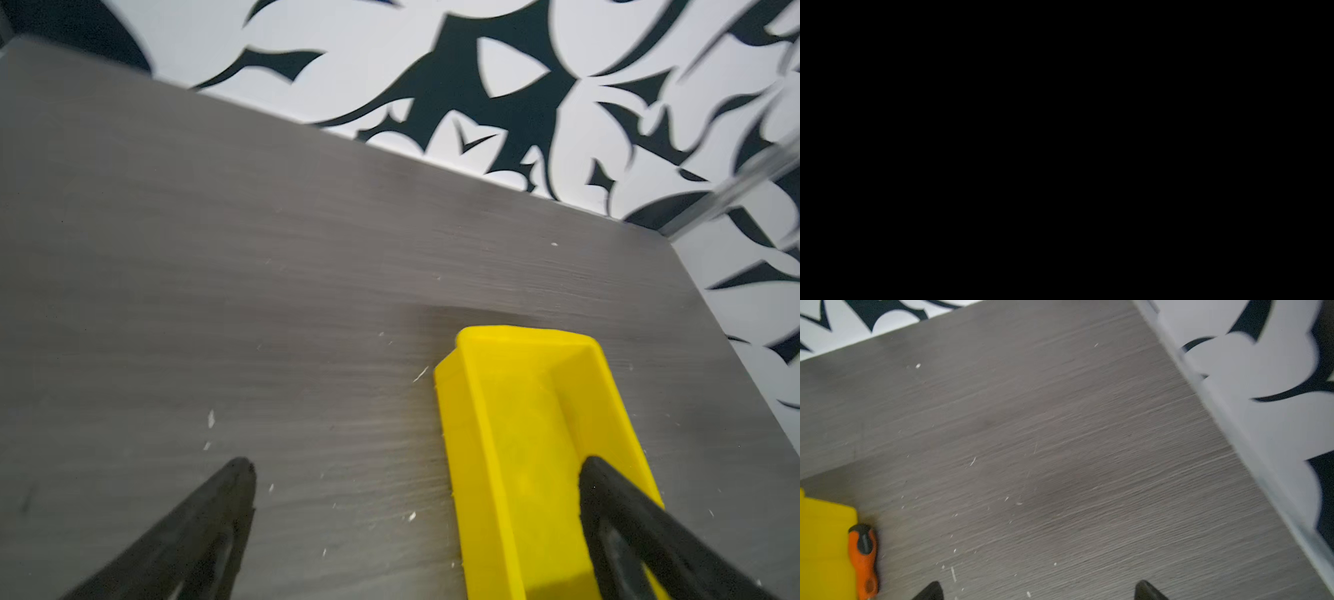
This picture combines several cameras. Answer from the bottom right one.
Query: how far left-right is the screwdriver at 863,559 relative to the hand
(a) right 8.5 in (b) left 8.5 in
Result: (b) left 8.5 in
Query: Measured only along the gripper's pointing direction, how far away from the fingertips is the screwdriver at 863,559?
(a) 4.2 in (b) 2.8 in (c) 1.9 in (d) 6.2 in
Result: (a) 4.2 in
